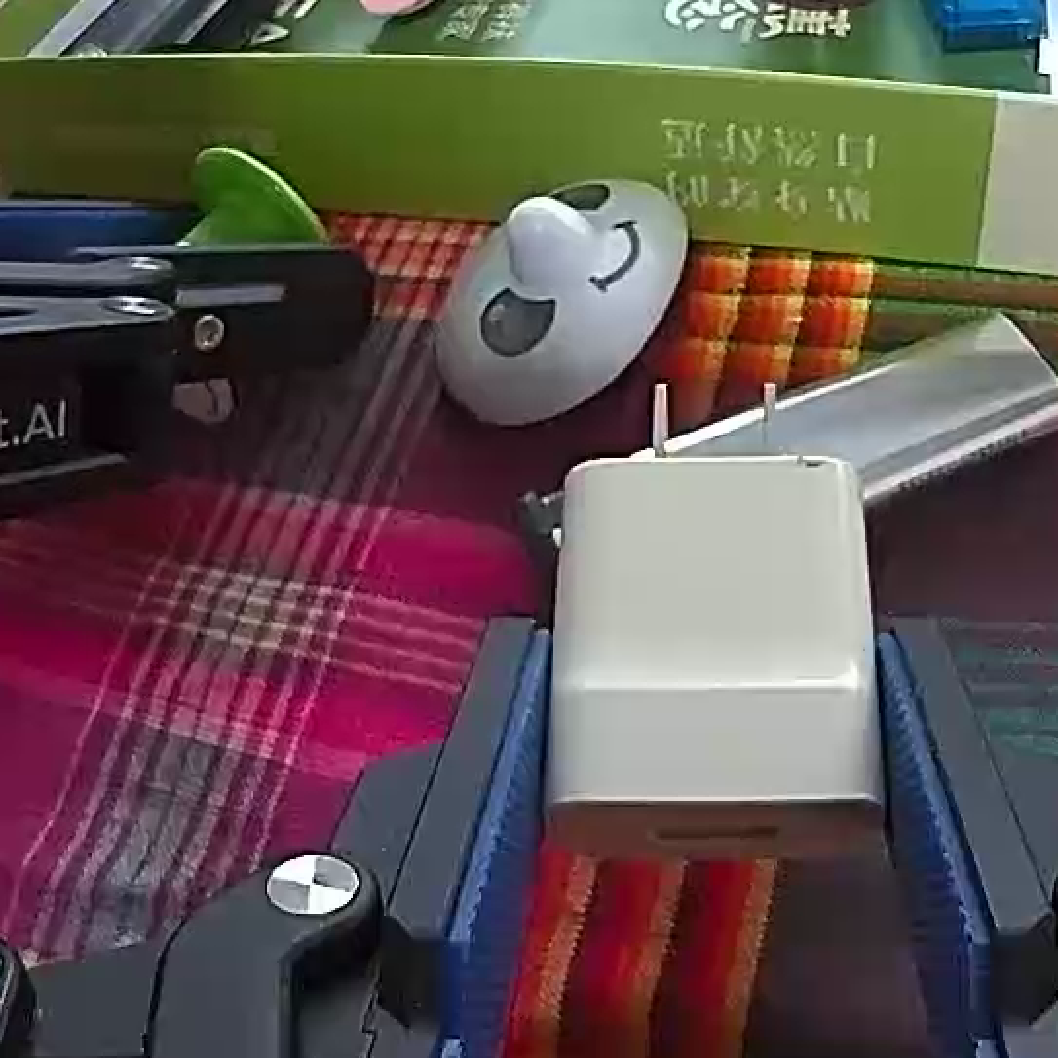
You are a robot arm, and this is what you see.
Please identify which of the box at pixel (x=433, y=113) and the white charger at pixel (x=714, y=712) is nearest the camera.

The white charger sits closer.

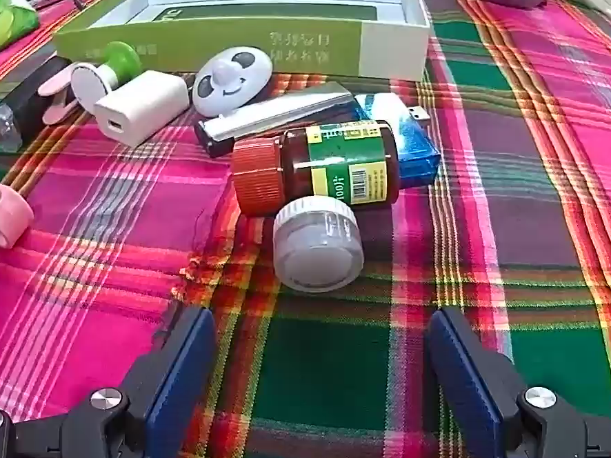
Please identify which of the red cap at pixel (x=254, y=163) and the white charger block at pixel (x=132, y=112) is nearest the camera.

The red cap sits closer.

